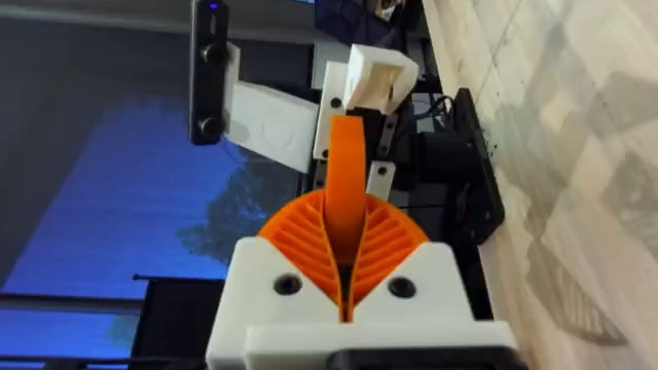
range to the spot at pixel 86,317 = 1.94 m
the spot at pixel 51,73 minus the spot at pixel 35,317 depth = 0.72 m
real distance the spot at pixel 51,86 to the spot at pixel 51,73 = 0.13 m
true distance the spot at pixel 35,317 to the spot at pixel 207,225 = 0.94 m
the spot at pixel 236,265 range from camera = 0.13 m
estimated depth of the spot at pixel 51,86 = 2.59 m
Distance (the spot at pixel 236,265, the spot at pixel 86,317) = 2.29 m
the spot at pixel 207,225 z distance from camera = 2.23 m
